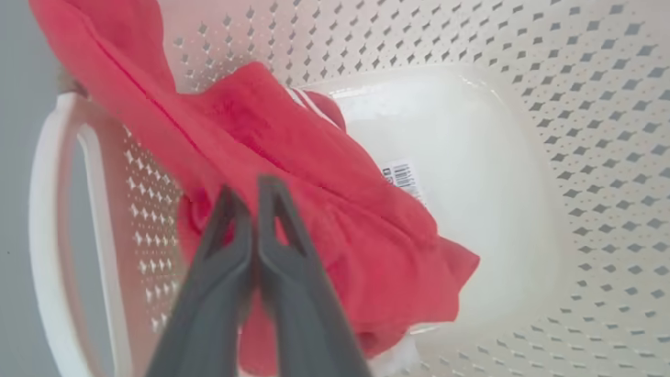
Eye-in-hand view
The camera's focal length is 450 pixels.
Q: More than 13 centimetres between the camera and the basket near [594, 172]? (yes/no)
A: yes
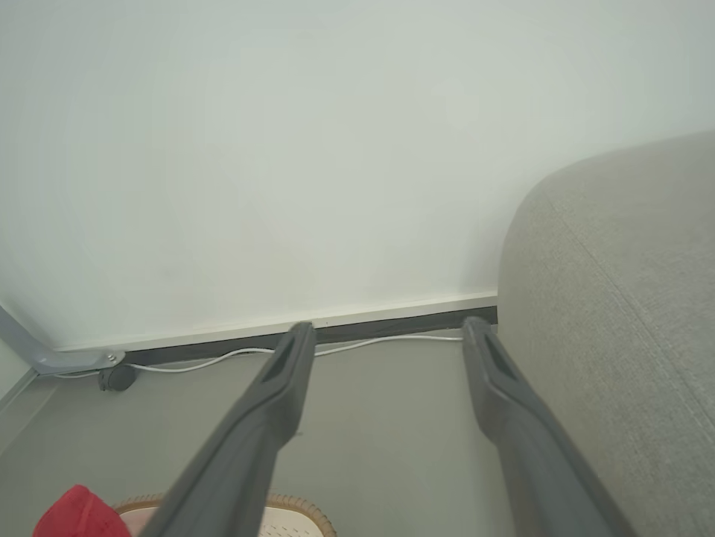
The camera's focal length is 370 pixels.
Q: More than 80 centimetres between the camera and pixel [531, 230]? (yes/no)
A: no
